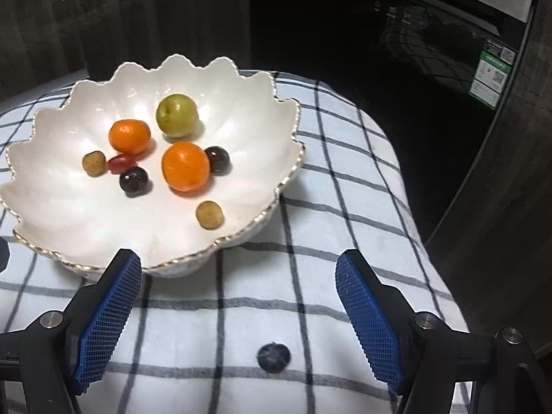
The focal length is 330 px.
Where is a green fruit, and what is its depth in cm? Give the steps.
Pixel: (177, 114)
Endpoints: (157, 123), (198, 112)
Apparent size = sqrt((198 - 157)^2 + (123 - 112)^2) = 42 px
Physical size: about 4.5 cm
Distance from the camera = focal length * physical size / apparent size = 330 * 4.5 / 42 = 35.4 cm
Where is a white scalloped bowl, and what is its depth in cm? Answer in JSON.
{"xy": [46, 137], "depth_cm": 31.9}
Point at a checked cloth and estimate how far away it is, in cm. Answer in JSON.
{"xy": [340, 169], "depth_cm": 32.3}
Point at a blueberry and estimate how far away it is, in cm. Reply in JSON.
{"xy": [273, 356], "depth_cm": 18.7}
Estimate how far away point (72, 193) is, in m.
0.31
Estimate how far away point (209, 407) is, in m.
0.17
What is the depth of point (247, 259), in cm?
25.8
